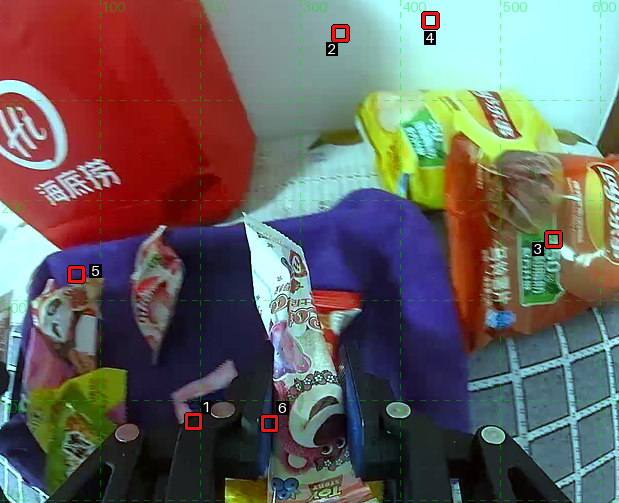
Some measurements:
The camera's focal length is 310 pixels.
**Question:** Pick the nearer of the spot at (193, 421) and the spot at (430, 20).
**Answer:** the spot at (193, 421)

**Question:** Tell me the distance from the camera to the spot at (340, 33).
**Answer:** 218 mm

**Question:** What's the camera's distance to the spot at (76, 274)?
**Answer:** 222 mm

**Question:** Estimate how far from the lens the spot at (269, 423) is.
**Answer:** 82 mm

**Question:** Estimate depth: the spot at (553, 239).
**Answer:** 133 mm

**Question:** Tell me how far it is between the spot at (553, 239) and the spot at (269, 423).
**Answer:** 164 mm

